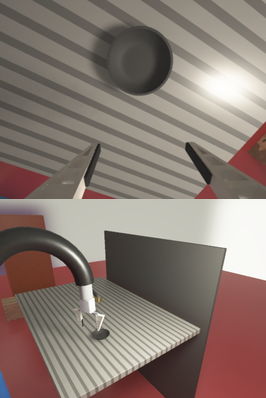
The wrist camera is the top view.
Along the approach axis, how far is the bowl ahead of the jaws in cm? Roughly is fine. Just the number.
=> 9
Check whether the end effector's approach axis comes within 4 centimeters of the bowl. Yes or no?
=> No.
